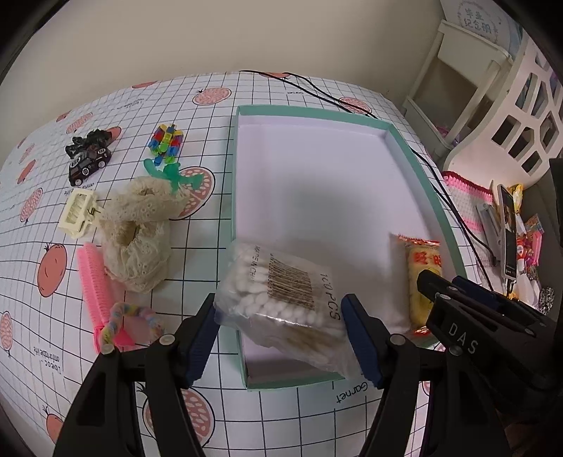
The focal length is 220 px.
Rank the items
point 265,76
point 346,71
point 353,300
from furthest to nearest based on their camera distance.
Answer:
1. point 346,71
2. point 265,76
3. point 353,300

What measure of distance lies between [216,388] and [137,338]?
0.255 feet

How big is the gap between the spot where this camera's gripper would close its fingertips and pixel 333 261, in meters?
0.077

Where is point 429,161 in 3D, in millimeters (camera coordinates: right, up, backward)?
(260, 139, -292)

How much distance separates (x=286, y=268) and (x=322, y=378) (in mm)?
83

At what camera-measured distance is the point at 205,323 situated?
0.284 ft

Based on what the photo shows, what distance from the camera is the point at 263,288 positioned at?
10.4 cm

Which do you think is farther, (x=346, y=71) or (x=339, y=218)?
(x=346, y=71)

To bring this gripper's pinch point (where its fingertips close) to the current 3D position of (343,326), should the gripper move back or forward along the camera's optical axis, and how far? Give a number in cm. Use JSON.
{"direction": "back", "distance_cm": 3.3}

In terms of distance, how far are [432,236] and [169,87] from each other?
522 mm

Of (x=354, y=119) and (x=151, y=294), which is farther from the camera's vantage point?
(x=354, y=119)

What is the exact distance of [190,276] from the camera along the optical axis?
0.169m

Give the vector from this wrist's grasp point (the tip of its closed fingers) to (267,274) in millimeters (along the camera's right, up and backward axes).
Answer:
(-6, 17, 18)

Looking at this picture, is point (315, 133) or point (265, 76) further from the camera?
point (265, 76)

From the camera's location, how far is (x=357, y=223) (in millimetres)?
209

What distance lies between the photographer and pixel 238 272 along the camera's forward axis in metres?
0.107

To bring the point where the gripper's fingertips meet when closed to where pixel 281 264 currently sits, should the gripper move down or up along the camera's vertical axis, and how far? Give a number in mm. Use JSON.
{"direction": "up", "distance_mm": 21}

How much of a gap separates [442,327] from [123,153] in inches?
14.49

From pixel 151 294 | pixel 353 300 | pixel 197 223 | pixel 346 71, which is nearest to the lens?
pixel 353 300

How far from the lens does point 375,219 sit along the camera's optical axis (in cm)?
21.5

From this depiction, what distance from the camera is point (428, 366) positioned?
5.9cm

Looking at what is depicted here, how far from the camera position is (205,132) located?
24.9 centimetres

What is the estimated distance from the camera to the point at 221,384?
13.5 centimetres

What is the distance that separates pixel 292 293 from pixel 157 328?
0.396 ft

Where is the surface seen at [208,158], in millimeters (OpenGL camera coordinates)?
(-83, 96, -228)

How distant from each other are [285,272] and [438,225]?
208 millimetres

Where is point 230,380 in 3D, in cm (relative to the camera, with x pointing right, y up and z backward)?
(-3.8, -10.7, -13.8)
